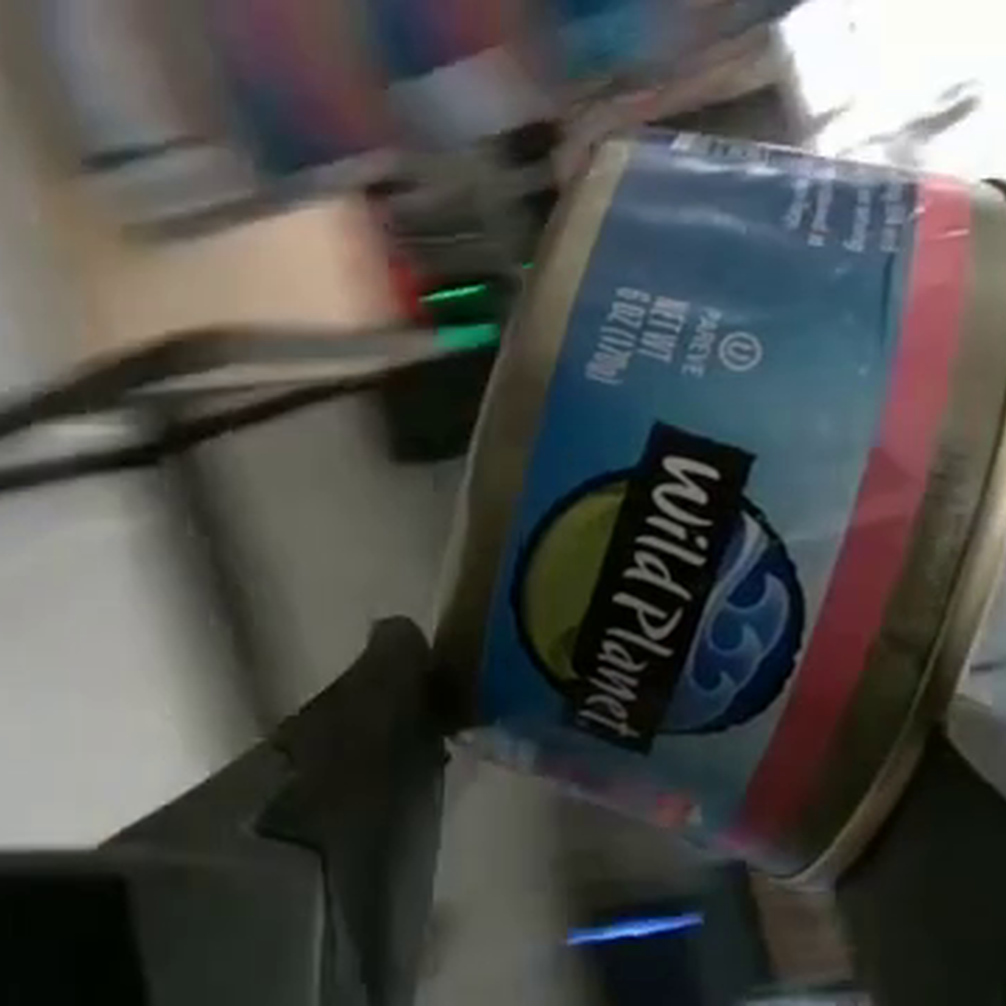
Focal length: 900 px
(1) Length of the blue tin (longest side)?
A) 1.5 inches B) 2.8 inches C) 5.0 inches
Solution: B
